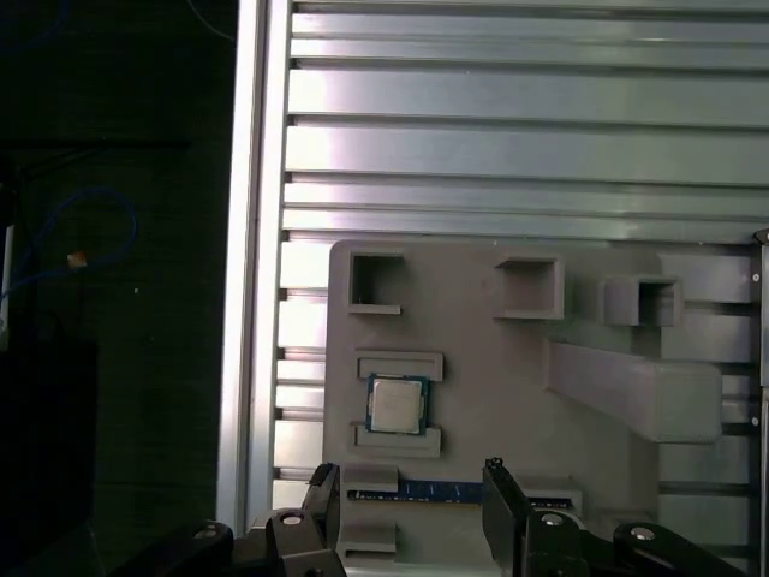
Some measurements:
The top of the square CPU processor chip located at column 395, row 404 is 16 mm above the table.
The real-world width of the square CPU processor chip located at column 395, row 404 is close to 36 mm.
